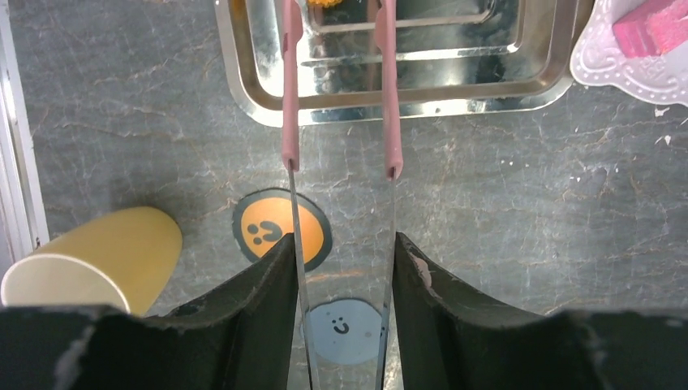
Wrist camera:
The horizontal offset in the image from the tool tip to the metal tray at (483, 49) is 102 mm right.
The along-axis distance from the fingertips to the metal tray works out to 166 mm.
